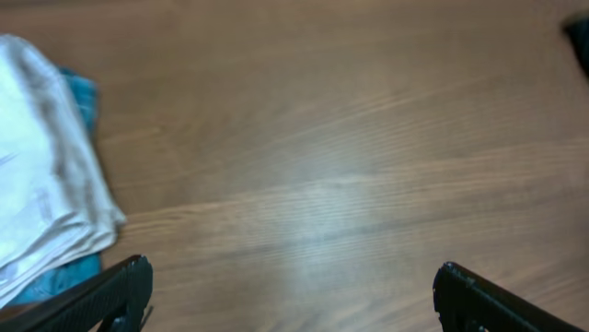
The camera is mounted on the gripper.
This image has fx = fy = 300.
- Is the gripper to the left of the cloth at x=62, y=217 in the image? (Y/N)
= N.
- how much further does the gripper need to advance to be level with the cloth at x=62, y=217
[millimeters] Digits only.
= 176
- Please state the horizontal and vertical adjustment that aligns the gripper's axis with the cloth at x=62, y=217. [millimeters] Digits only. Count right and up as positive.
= [-236, -105]
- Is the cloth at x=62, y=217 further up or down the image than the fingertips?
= Up.
